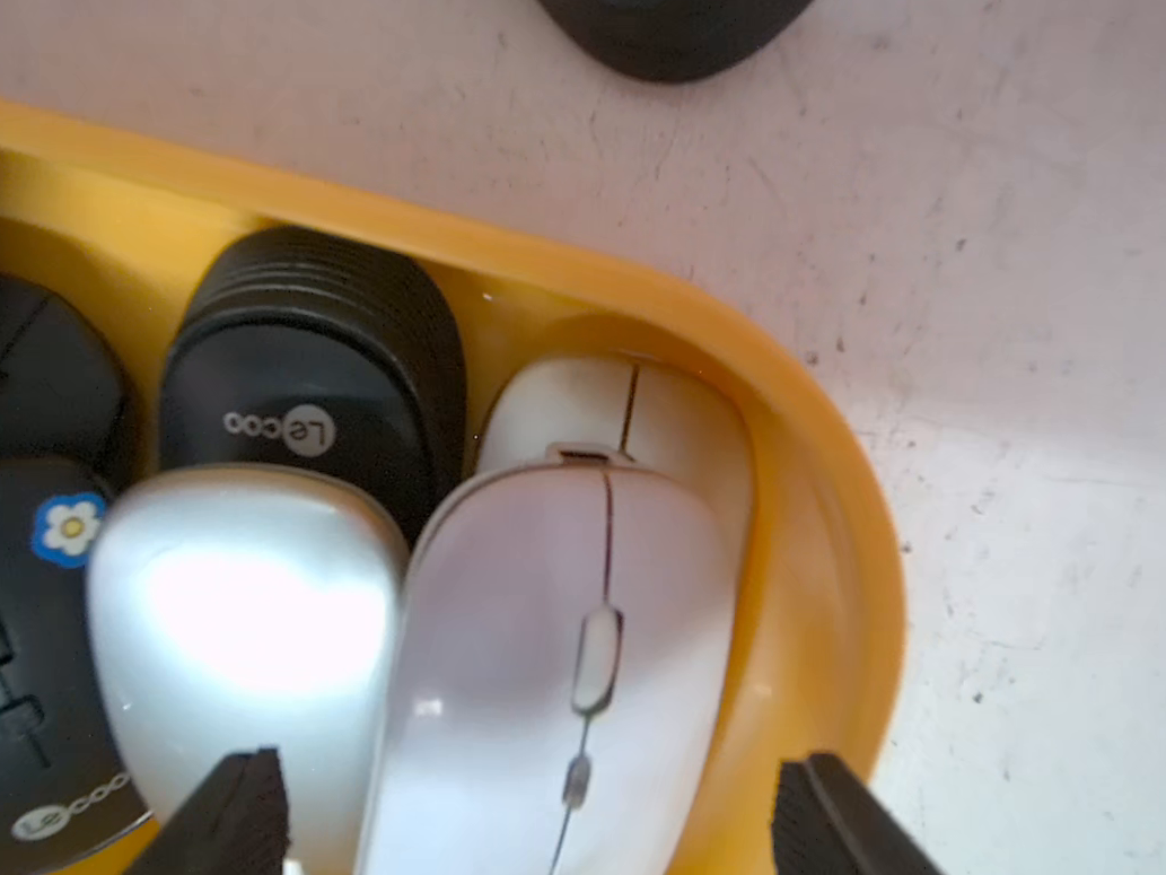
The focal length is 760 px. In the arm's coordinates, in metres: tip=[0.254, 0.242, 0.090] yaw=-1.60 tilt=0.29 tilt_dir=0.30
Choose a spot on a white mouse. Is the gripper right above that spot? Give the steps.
White mouse: at (554, 687)
Going straight down, the gripper lands at: (571, 663)
Error right in the image ≈ -0.003 m
Error up in the image ≈ -0.004 m
Image right, in the arm's axes = (cos(yaw), sin(yaw)) = (cos(-1.60), sin(-1.60)) = (-0.029, -1.000)
Image up, in the arm's axes = (-sin(yaw), cos(yaw)) = (1.000, -0.029)
Move = error right · image right + error up · image up = -0.003 · (-0.029, -1.000) + (-0.004) · (1.000, -0.029) = (-0.004, 0.003) m
Goal = tip + move = (0.254, 0.242) + (-0.004, 0.003) = (0.250, 0.245) m
Distance to move = √((-0.004)² + 0.003²) = 0.005 m
Lined up (within 0.02 m)? 0.005 < 0.02, so yes
